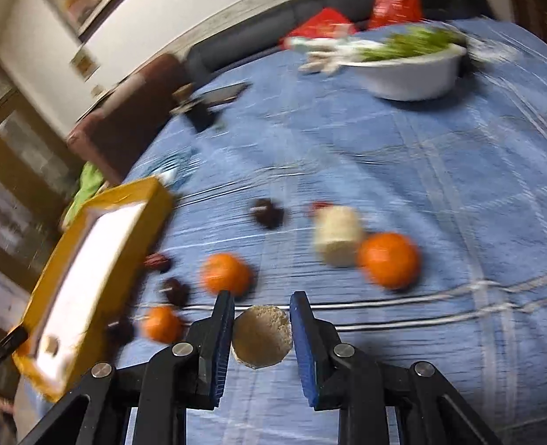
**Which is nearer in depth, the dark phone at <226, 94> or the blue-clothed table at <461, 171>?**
blue-clothed table

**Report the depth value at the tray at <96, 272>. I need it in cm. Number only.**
32.4

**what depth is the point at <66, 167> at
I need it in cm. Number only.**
249.7

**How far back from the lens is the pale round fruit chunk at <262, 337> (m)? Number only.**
0.093

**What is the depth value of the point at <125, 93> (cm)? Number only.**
124.8

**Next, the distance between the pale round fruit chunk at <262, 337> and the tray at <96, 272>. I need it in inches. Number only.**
13.4

